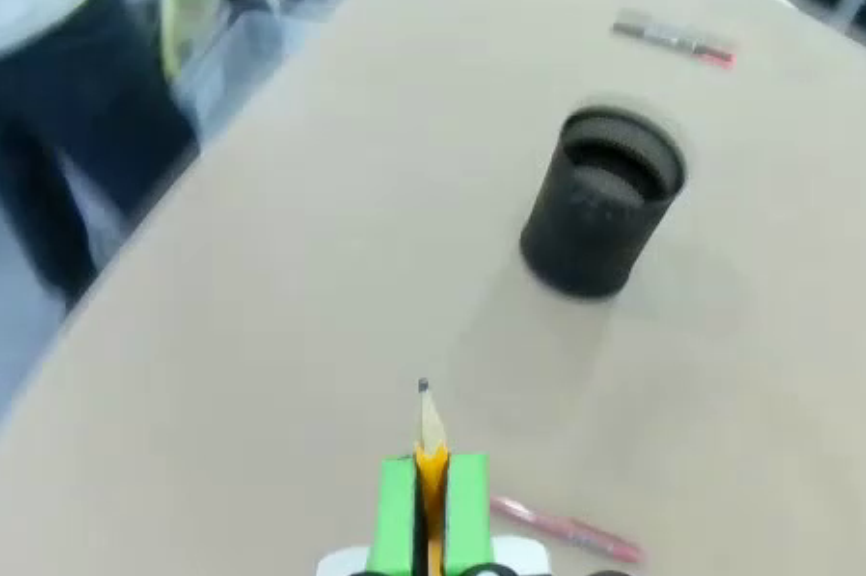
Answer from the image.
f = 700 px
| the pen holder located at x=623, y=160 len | 12cm |
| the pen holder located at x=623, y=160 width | 7cm |
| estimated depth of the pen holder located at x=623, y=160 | 44cm |
